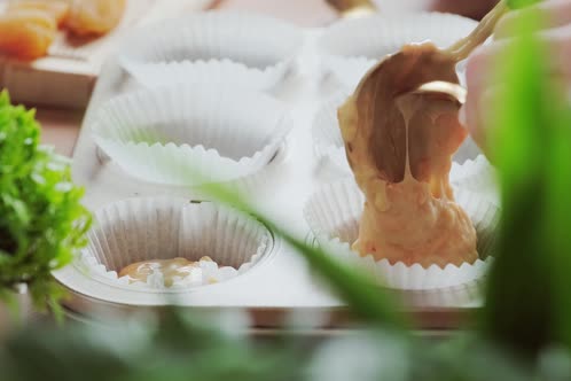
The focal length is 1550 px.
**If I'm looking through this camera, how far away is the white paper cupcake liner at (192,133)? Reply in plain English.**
Estimated at 59.7 cm.

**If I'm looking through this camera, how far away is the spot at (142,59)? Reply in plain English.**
Estimated at 62.1 cm.

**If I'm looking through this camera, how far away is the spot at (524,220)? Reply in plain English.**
Estimated at 26.7 cm.

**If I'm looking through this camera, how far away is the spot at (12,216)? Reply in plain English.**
Estimated at 40.2 cm.

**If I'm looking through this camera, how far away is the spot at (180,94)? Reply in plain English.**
Estimated at 58.8 cm.

